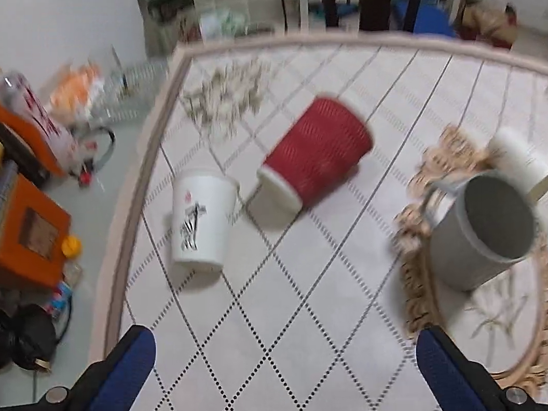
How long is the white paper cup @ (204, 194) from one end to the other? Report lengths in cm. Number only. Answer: 9.7
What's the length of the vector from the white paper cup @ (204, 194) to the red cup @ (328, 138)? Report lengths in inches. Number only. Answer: 5.2
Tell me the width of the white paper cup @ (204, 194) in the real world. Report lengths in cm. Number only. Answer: 5.9
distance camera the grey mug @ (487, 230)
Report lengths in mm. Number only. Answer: 266
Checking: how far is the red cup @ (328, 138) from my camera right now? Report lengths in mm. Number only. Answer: 302
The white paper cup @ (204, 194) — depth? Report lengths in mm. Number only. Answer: 298
